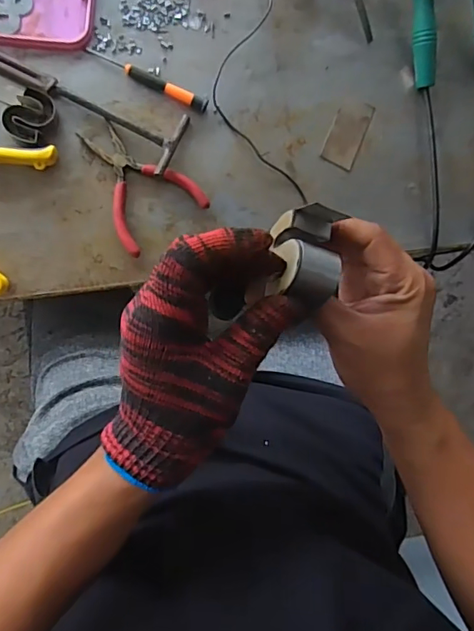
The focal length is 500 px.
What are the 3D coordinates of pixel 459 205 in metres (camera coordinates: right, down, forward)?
(0.263, -0.131, 0.597)

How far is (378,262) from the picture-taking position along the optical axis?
309 mm

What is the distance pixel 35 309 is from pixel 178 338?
42.0 centimetres

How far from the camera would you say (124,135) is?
0.515m

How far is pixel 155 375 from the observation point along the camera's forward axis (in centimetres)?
26.3

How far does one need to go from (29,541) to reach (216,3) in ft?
1.792

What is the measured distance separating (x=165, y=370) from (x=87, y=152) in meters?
0.345

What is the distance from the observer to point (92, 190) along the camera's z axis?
51.5 centimetres

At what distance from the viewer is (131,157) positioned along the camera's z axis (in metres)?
0.514

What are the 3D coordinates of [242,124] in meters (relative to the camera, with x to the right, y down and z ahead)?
(0.006, -0.215, 0.543)

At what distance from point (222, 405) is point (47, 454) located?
0.296 m

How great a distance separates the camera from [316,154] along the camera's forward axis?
562 mm

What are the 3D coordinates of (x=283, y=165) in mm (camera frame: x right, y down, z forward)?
(52, -170, 556)

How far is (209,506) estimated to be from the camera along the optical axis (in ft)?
1.260

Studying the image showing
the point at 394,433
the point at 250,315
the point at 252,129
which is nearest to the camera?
the point at 250,315

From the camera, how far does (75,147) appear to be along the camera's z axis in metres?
0.511

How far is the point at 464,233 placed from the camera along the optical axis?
603 mm

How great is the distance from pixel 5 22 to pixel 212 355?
455 millimetres

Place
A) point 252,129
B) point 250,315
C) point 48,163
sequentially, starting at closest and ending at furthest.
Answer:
point 250,315 < point 48,163 < point 252,129

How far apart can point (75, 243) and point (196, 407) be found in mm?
314

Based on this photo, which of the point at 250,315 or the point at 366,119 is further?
the point at 366,119

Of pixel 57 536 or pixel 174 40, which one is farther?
pixel 174 40

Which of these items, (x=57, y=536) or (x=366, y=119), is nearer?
(x=57, y=536)
